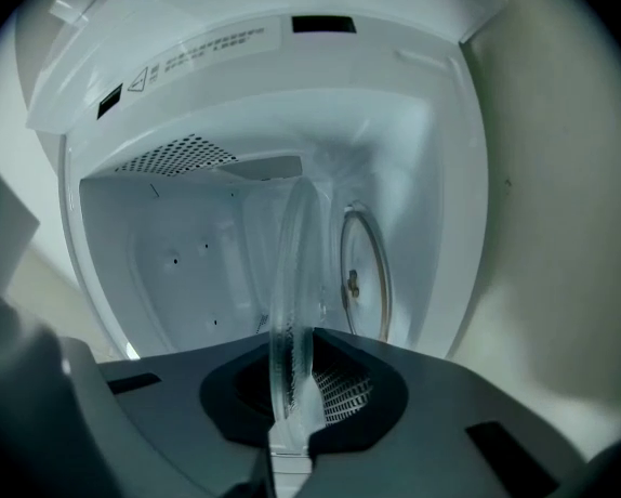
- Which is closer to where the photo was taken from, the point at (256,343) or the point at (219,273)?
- the point at (256,343)
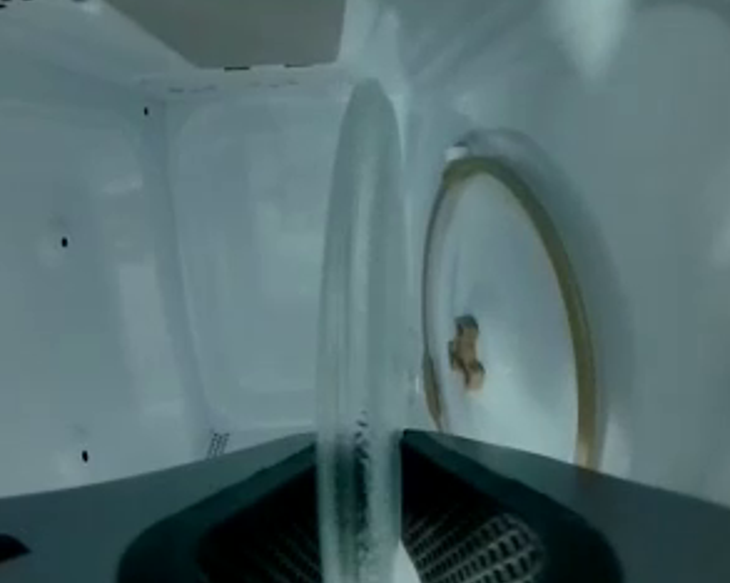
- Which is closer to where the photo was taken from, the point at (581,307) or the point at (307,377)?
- the point at (581,307)
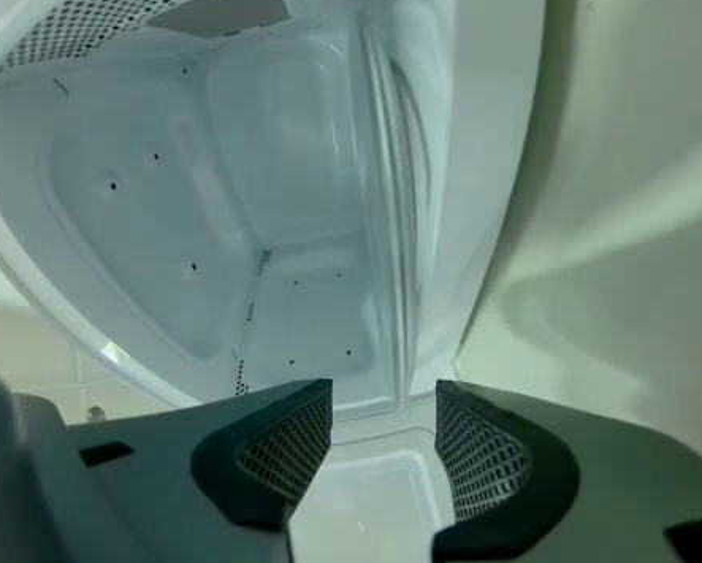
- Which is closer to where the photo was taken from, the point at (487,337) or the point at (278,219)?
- the point at (487,337)
